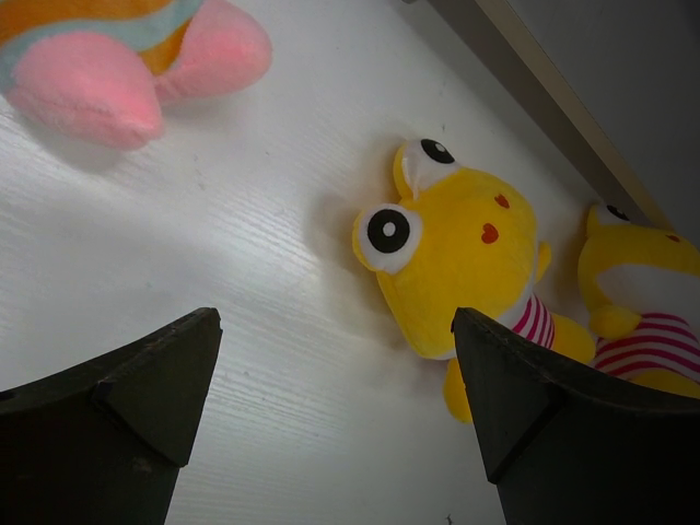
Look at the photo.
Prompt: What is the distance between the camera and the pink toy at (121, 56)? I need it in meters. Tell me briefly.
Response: 0.129 m, roughly.

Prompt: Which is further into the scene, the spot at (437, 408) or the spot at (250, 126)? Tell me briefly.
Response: The spot at (437, 408), I'd say.

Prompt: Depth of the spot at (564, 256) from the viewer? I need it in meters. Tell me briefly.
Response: Close to 0.403 m.

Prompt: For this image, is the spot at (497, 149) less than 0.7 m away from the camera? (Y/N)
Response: Y.

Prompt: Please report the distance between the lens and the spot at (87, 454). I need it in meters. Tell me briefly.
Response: About 0.076 m from the camera.

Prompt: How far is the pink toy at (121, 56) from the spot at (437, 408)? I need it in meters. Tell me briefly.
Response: Roughly 0.304 m in a straight line.

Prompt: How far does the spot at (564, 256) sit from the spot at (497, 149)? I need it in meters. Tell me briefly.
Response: About 0.140 m apart.

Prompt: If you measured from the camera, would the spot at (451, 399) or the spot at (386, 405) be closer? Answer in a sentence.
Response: I'd say the spot at (451, 399).

